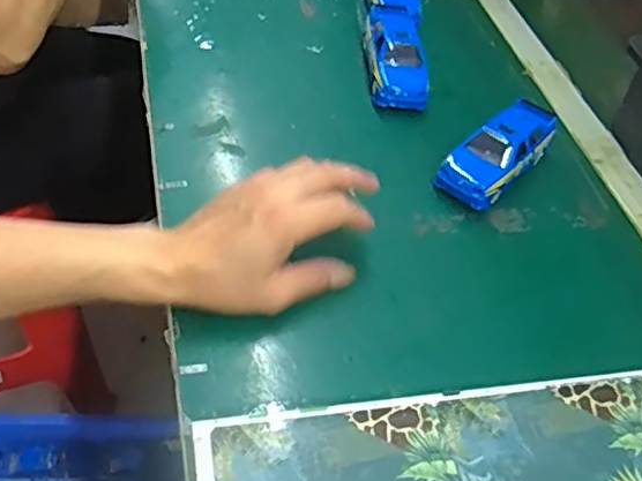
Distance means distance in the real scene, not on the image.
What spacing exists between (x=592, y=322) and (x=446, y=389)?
0.138 metres

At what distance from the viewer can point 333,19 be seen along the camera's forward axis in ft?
2.417

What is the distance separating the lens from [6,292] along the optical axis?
1.279 ft

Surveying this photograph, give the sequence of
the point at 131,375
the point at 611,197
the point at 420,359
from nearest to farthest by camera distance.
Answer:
the point at 420,359
the point at 611,197
the point at 131,375

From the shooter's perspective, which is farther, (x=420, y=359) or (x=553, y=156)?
(x=553, y=156)

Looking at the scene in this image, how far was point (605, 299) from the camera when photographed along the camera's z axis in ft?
1.716

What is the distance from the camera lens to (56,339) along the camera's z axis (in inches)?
39.14

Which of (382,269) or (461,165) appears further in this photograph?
(461,165)

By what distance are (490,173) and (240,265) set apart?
0.246 meters

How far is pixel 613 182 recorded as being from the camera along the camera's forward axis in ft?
2.044

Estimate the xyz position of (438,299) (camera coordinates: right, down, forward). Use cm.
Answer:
(8.6, 4.4, 49.5)

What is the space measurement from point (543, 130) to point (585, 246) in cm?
10.8

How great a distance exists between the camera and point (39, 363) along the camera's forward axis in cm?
100.0

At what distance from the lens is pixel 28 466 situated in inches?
36.56

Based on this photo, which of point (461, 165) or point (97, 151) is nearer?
point (461, 165)

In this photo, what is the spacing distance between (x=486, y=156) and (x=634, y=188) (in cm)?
16.1

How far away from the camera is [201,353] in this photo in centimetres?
43.5

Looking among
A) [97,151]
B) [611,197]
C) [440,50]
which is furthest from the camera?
[97,151]

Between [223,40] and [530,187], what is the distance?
33.4 cm

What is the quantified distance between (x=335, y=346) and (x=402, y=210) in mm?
145

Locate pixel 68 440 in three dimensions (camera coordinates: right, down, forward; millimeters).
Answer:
(-365, 289, 958)

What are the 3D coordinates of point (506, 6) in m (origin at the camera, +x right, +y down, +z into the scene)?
(0.219, -0.277, 0.796)

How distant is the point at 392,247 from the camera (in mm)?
517
